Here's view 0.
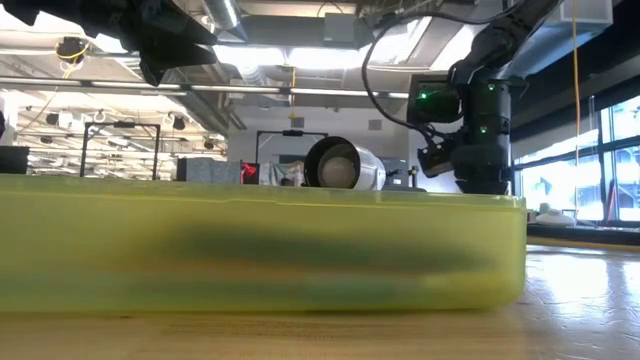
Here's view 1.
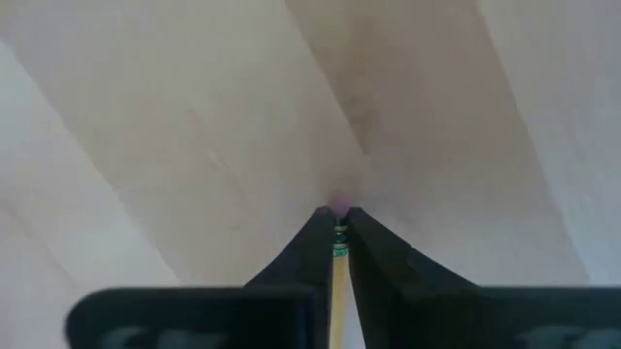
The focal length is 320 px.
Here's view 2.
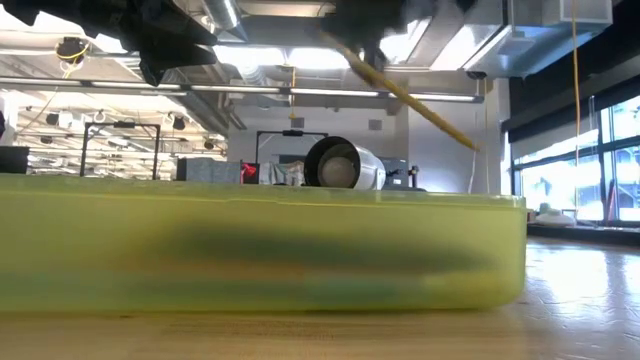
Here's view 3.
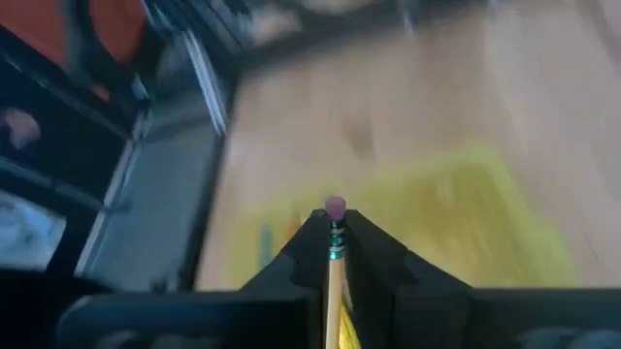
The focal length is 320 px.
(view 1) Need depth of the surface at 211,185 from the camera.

4.6in.

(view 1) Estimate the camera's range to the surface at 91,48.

4.2in.

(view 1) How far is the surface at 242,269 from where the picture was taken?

4.9in.

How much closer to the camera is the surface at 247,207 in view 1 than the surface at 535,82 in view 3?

7.2in.

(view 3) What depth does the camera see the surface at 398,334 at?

2.4in.

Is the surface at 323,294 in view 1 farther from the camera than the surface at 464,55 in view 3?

No.

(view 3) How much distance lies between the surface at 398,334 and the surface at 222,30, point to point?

20.6in.

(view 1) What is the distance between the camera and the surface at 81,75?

4.4in.

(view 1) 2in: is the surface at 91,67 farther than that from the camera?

Yes.

